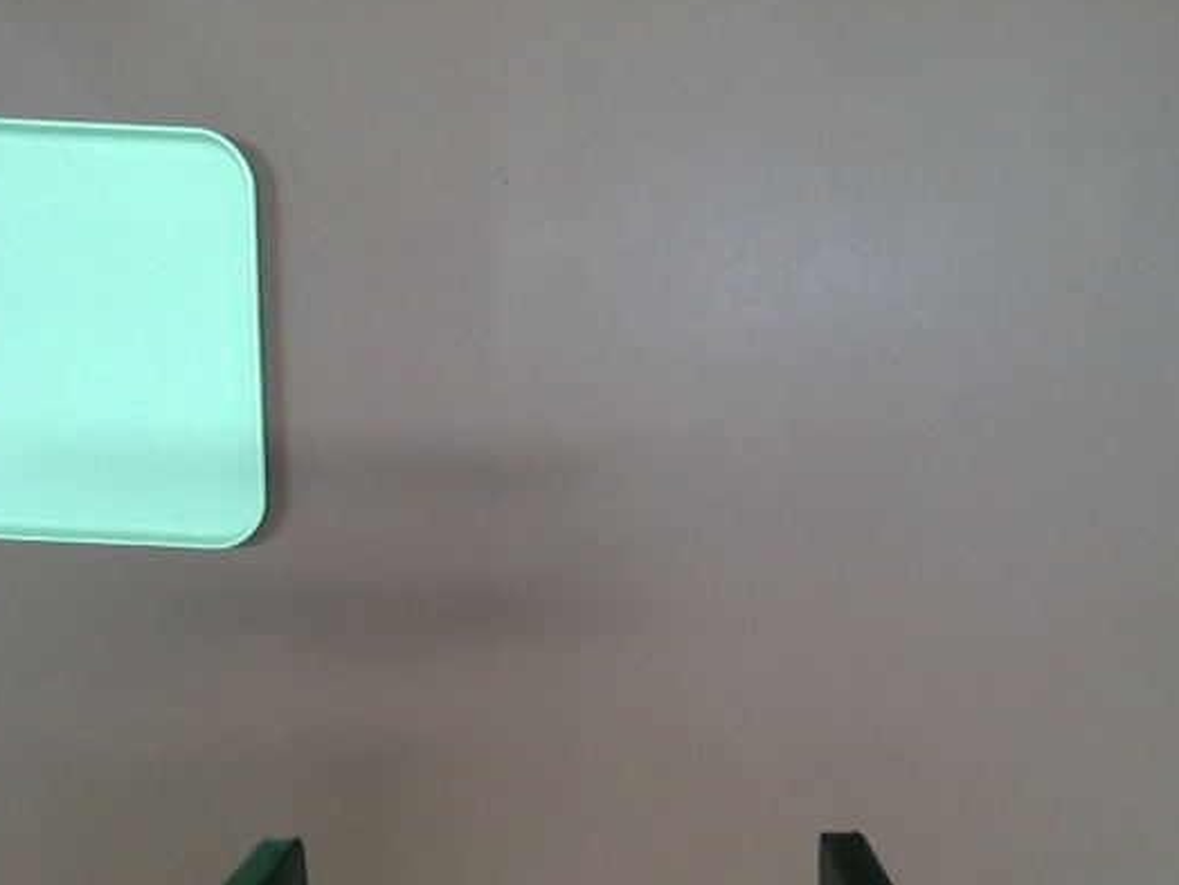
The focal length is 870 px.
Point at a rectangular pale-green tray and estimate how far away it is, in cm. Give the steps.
Position in the image: (79, 311)
Endpoints: (81, 124), (81, 541)
Size in the image = 541 - 124 = 417 px
Actual size ≈ 26.8 cm
Depth = focal length · actual size / size in the image = 870 · 26.8 / 417 = 55.9 cm
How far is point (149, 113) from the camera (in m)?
0.535
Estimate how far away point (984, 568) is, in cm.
58.7
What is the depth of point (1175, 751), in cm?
61.3
